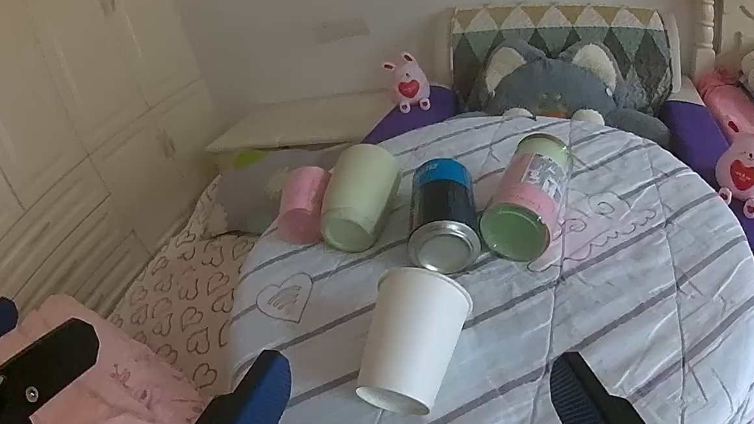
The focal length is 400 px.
Looking from the bottom of the picture upward, is the white paper cup at <420, 316> seen later than the pink cup at <305, 185>?

no

If this photo were rotated 90 degrees counterclockwise, would the pink cup at <305, 185> be above or below the white paper cup at <420, 316>?

below

Suppose the image is rotated so its right edge becomes the top edge. Would the pink cup at <305, 185> be above or below the white paper cup at <420, 316>?

below

